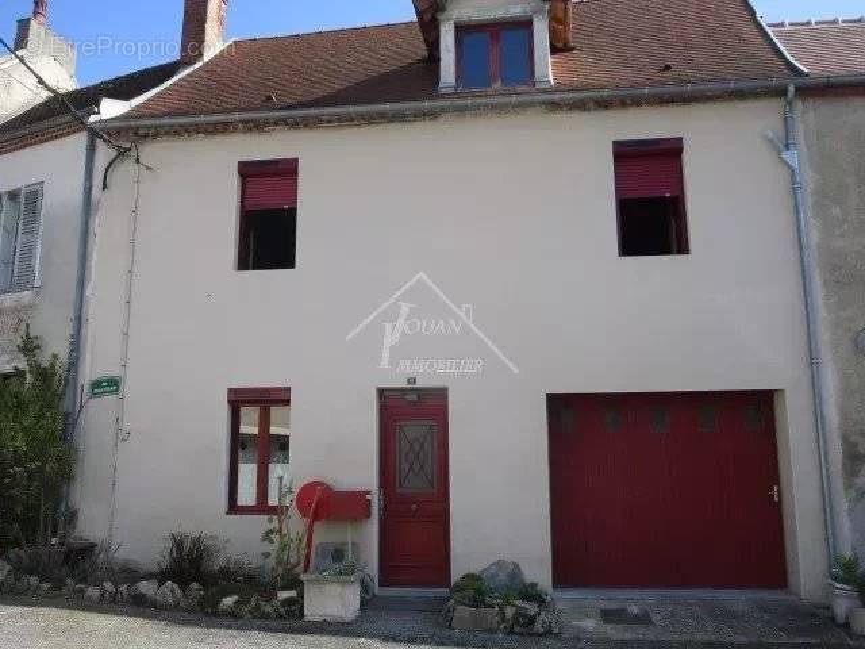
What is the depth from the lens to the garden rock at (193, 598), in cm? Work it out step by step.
Opposite edges: (193, 582), (193, 610)
True size across the line of sight ~ 27.6 cm
Size in the image = 610 - 582 = 28 px
Focal length ~ 730 px
Distance from the camera = focal length * true size / size in the image = 730 * 27.6 / 28 = 719.6 cm
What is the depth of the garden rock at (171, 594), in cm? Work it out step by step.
Opposite edges: (156, 595), (183, 595)
True size across the line of sight ~ 27.1 cm
Size in the image = 183 - 156 = 27 px
Distance from the camera = focal length * true size / size in the image = 730 * 27.1 / 27 = 732.7 cm
